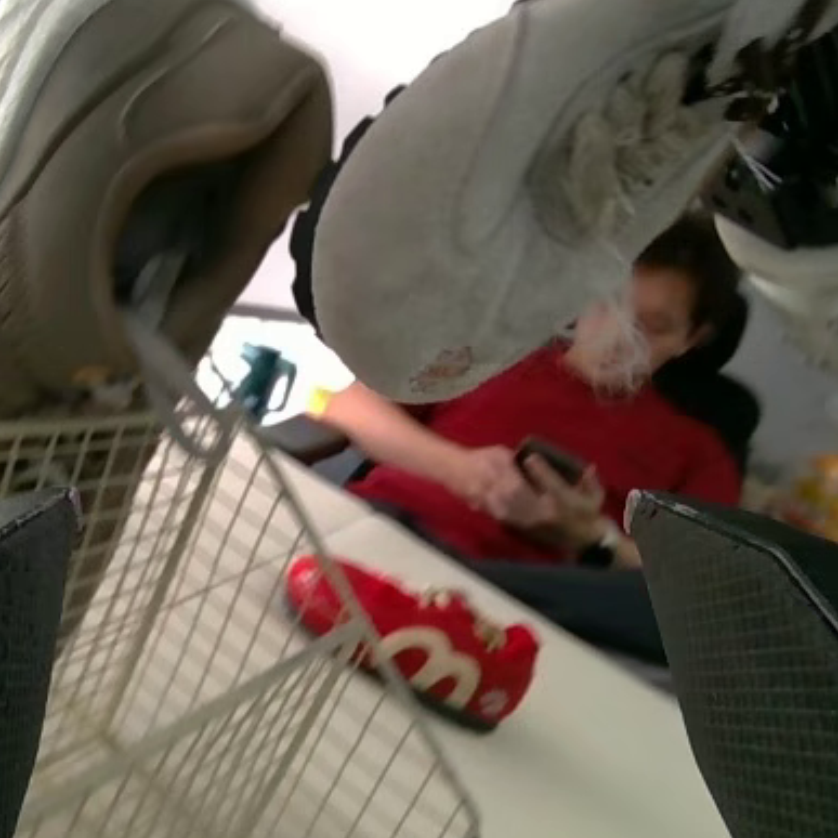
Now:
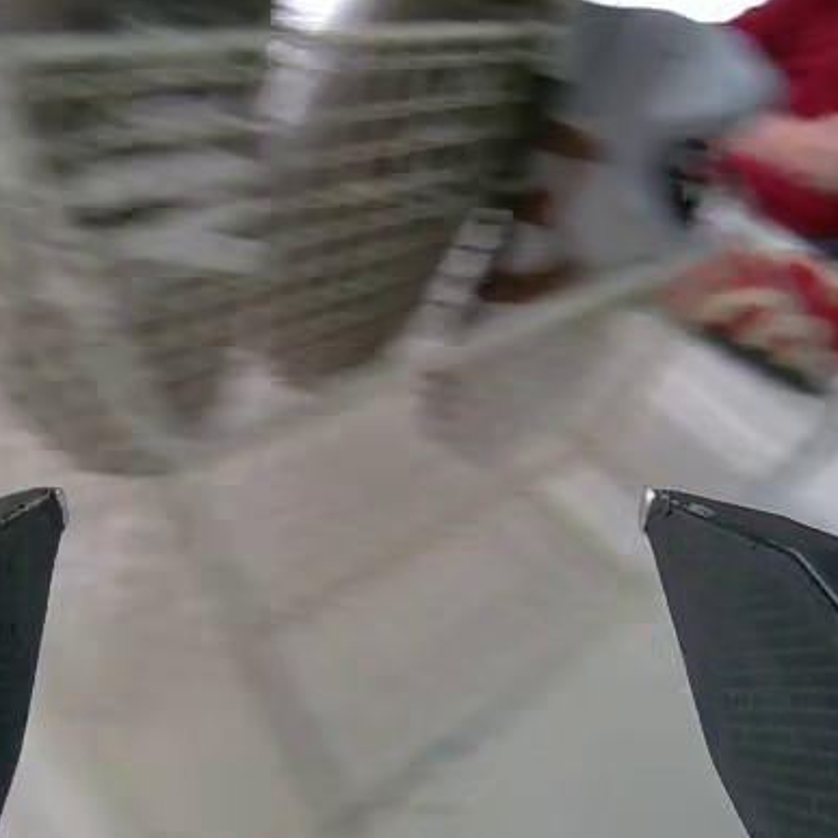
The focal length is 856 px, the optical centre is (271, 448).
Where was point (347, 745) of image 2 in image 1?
out of view
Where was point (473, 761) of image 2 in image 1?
out of view
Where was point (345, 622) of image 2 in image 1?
out of view
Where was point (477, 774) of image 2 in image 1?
out of view
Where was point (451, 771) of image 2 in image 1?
out of view
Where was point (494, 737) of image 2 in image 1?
out of view
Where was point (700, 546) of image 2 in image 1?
on the gripper
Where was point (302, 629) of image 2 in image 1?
out of view
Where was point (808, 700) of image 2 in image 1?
on the gripper
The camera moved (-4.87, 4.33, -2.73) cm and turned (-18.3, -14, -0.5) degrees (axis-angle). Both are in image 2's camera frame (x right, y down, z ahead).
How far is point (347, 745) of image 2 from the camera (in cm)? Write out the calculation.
Same point in image 1: out of view, so can't triangulate
Estimated depth ≈ 27.2 cm
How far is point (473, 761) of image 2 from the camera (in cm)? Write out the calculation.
Same point in image 1: out of view, so can't triangulate
Estimated depth ≈ 27.9 cm
